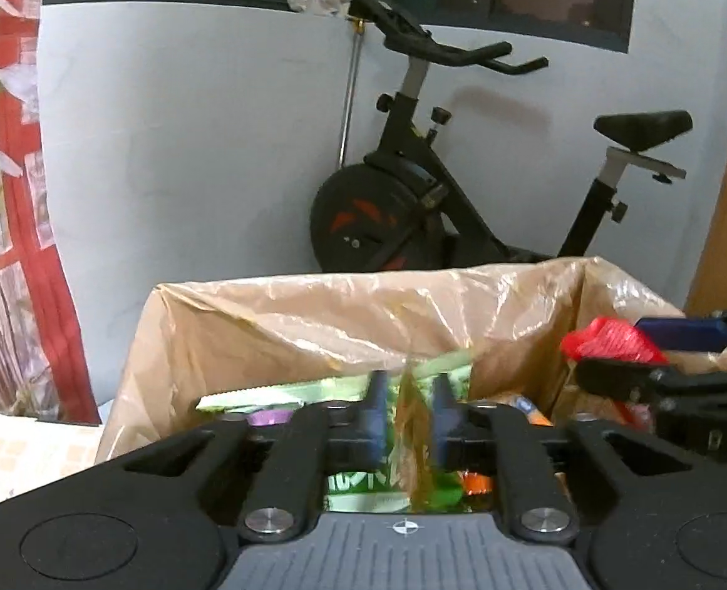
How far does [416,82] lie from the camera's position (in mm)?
1140

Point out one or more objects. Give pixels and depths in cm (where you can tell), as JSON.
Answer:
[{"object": "cardboard box", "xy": [317, 323], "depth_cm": 26.4}, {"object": "olive-gold packet", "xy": [414, 436]}, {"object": "exercise bike", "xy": [454, 201], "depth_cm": 120.8}]

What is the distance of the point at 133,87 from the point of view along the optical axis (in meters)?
0.902

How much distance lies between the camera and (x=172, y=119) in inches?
40.51

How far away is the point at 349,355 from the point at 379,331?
2.3cm

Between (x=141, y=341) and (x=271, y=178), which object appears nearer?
(x=141, y=341)

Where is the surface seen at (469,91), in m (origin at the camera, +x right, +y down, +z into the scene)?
(0.322, -0.629, 1.321)

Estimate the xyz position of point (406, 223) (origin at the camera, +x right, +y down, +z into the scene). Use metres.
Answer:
(0.118, -0.198, 1.272)

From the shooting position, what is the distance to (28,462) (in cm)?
34.8

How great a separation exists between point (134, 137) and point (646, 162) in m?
1.178

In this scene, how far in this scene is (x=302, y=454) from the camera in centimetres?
8.1

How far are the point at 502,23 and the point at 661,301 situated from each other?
136.9 centimetres

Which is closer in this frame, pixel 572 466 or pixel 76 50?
pixel 572 466

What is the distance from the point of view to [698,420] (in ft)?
0.376

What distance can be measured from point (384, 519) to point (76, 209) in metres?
1.063

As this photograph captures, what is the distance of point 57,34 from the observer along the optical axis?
687 mm

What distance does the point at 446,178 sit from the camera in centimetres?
119.9

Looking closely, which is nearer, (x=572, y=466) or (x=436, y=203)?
(x=572, y=466)
